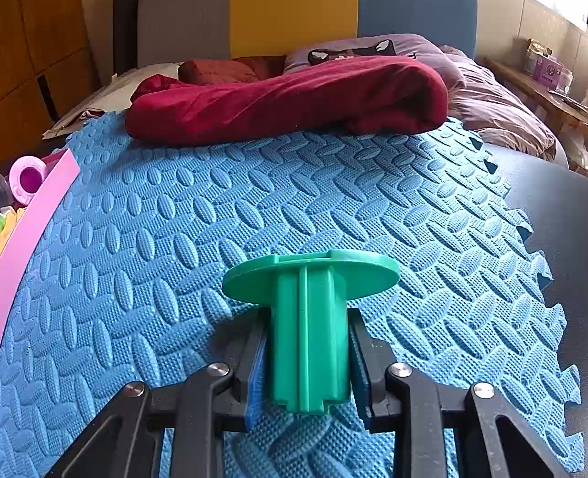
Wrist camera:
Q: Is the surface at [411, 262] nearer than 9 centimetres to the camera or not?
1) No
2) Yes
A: 1
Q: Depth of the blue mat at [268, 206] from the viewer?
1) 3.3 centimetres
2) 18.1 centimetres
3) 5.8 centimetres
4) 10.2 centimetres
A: 2
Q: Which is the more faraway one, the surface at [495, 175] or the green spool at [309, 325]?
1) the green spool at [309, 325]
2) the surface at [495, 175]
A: 2
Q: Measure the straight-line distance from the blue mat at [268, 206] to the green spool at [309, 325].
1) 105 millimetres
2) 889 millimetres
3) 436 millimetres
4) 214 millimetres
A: 1
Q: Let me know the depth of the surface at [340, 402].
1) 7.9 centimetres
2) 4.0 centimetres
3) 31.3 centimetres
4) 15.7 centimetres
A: 1
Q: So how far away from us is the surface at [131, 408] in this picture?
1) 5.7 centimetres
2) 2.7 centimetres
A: 1
